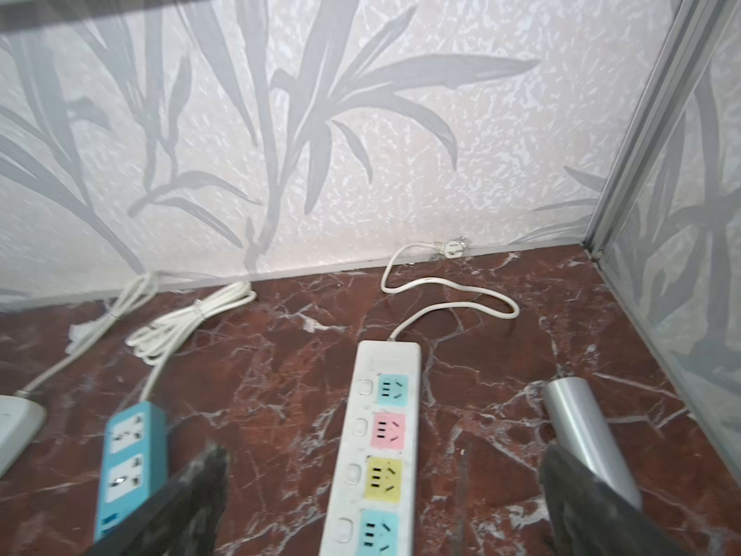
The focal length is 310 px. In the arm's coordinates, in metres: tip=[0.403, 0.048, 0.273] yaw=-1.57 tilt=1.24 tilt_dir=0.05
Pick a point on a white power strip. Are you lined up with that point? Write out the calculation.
White power strip: pixel (369, 522)
Spot straight below the gripper: below the picture
Gap right in the picture ≈ -0.042 m
Gap up in the picture ≈ 0.022 m
Picture right, in the arm's axes = (cos(yaw), sin(yaw)) = (cos(-1.57), sin(-1.57)) = (0.001, -1.000)
Picture up, in the arm's axes = (-sin(yaw), cos(yaw)) = (1.000, 0.001)
Move = gap right · picture right + gap up · picture up = -0.042 · (0.001, -1.000) + 0.022 · (1.000, 0.001) = (0.022, 0.042) m
Goal = tip + move = (0.403, 0.048) + (0.022, 0.042) = (0.425, 0.090) m
Length of the move = √(0.022² + 0.042²) = 0.047 m
Lined up (within 0.02 m)? 0.047 ≥ 0.02, so no
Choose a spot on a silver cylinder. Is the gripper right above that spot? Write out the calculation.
Silver cylinder: pixel (582, 429)
Spot straight below the gripper: below the picture
Gap right in the picture ≈ 0.164 m
Gap up in the picture ≈ 0.081 m
Picture right, in the arm's axes = (cos(yaw), sin(yaw)) = (cos(-1.57), sin(-1.57)) = (0.001, -1.000)
Picture up, in the arm's axes = (-sin(yaw), cos(yaw)) = (1.000, 0.001)
Move = gap right · picture right + gap up · picture up = 0.164 · (0.001, -1.000) + 0.081 · (1.000, 0.001) = (0.081, -0.164) m
Goal = tip + move = (0.403, 0.048) + (0.081, -0.164) = (0.484, -0.116) m
Length of the move = √(0.081² + (-0.164)²) = 0.183 m
Lined up (within 0.02 m)? 0.183 ≥ 0.02, so no
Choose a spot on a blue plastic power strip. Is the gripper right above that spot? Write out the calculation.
Blue plastic power strip: pixel (134, 448)
Spot straight below the gripper: below the picture
Gap right in the picture ≈ -0.310 m
Gap up in the picture ≈ 0.093 m
Picture right, in the arm's axes = (cos(yaw), sin(yaw)) = (cos(-1.57), sin(-1.57)) = (0.001, -1.000)
Picture up, in the arm's axes = (-sin(yaw), cos(yaw)) = (1.000, 0.001)
Move = gap right · picture right + gap up · picture up = -0.310 · (0.001, -1.000) + 0.093 · (1.000, 0.001) = (0.093, 0.310) m
Goal = tip + move = (0.403, 0.048) + (0.093, 0.310) = (0.496, 0.358) m
Length of the move = √(0.093² + 0.310²) = 0.324 m
Lined up (within 0.02 m)? 0.324 ≥ 0.02, so no
